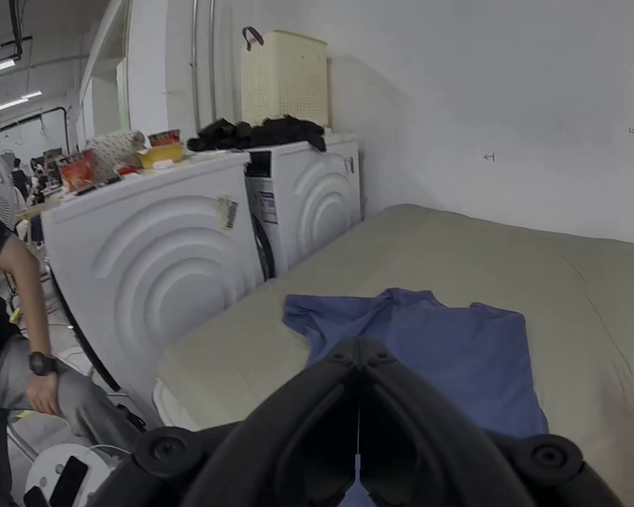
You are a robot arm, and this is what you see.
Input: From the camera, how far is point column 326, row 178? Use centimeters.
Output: 104.4 cm
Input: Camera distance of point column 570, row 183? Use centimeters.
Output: 75.7 cm
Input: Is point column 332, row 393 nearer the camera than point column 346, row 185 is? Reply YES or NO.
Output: YES
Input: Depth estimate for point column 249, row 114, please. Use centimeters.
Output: 112.1 cm
